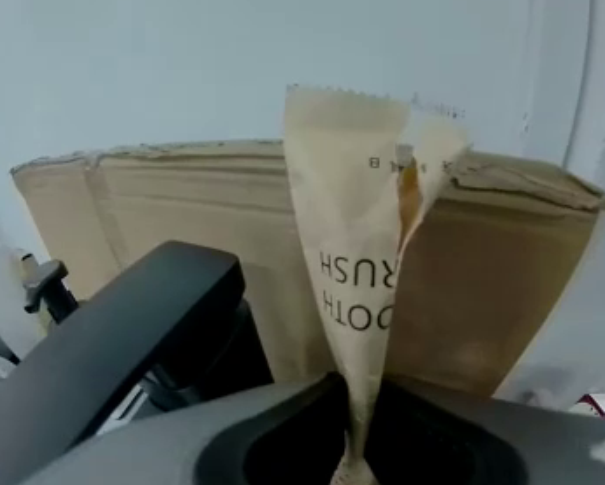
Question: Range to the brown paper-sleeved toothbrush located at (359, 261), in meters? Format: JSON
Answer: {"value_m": 0.082}

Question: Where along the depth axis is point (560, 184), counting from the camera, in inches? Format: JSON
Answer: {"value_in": 2.8}

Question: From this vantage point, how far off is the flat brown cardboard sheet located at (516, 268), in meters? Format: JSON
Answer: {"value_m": 0.092}

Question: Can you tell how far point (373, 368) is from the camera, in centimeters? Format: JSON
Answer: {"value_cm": 8.8}

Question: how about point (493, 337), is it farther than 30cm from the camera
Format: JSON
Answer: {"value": false}

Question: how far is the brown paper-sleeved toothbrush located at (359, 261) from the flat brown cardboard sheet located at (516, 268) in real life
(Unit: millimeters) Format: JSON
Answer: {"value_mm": 76}

